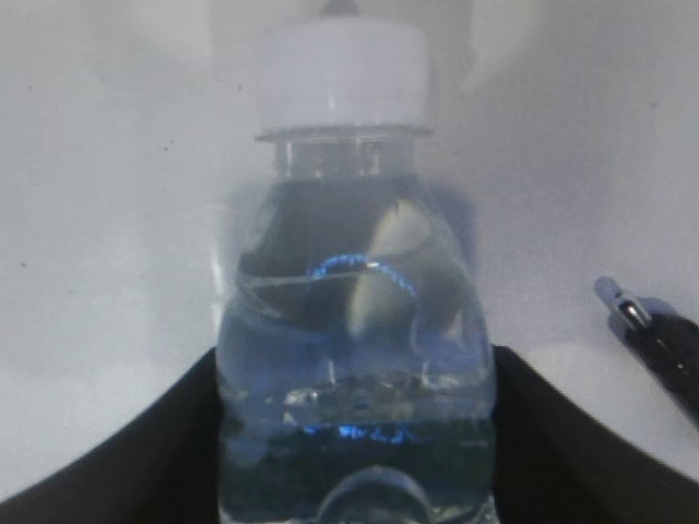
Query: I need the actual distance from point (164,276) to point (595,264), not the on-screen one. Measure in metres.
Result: Estimated: 0.111 metres.
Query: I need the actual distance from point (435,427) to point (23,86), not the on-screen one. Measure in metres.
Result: Estimated: 0.119 metres.
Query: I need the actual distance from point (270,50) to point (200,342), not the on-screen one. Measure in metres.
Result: Estimated: 0.075 metres.
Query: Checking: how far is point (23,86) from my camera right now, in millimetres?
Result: The depth is 127 millimetres.
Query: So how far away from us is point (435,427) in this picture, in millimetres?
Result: 91 millimetres, roughly.
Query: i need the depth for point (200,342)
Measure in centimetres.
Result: About 14.0 centimetres.
